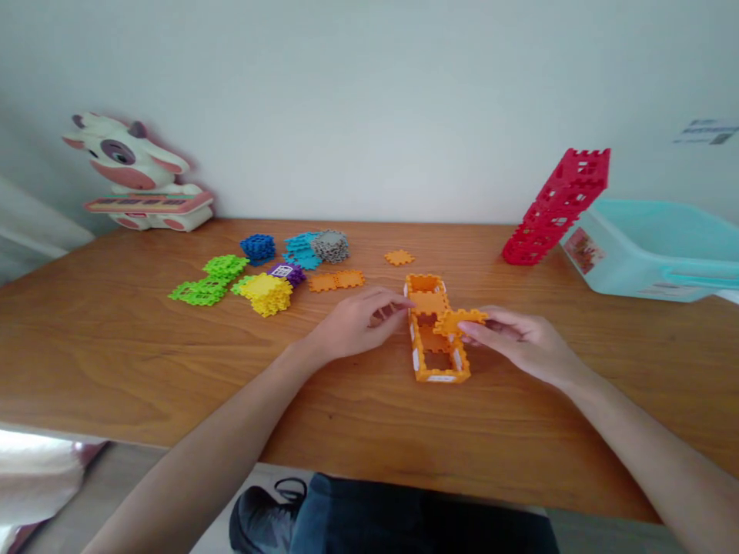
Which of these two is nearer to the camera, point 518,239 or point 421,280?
point 421,280

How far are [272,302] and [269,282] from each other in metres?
0.041

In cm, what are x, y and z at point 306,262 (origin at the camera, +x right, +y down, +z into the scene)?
(-13.2, -4.1, 49.8)

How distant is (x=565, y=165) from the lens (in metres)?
0.341

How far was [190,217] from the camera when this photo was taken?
56.8cm

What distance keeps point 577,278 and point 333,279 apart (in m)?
0.452

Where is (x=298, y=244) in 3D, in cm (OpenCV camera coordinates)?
(-16.0, -9.6, 52.9)

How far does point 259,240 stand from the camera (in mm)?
488

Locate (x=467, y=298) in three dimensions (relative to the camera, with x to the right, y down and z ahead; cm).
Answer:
(16.6, 4.7, 41.2)

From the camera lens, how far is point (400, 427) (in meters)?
0.265

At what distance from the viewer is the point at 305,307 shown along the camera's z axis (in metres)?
0.405

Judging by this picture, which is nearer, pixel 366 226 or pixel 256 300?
pixel 256 300

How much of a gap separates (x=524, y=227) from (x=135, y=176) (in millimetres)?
844

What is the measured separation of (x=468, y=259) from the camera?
49.8 centimetres

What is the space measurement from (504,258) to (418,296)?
0.254 meters

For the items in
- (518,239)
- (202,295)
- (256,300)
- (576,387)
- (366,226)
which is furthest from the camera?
(366,226)

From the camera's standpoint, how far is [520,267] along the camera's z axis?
1.570ft

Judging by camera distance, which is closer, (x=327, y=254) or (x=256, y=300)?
(x=256, y=300)

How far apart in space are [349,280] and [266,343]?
193mm

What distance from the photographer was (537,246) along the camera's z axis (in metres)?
0.435

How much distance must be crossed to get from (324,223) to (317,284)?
0.302 m

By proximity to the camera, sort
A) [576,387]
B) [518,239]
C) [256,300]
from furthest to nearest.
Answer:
1. [518,239]
2. [256,300]
3. [576,387]

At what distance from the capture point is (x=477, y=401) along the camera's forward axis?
0.286 m
